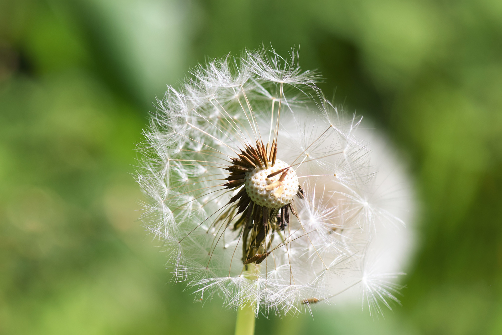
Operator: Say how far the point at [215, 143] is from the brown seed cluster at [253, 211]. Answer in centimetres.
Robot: about 2.4 centimetres
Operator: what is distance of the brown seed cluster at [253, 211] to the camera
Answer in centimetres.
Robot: about 7.0 centimetres
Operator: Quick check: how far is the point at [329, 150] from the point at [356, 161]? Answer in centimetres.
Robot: about 0.6 centimetres
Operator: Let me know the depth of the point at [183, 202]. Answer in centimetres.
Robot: about 8.5 centimetres
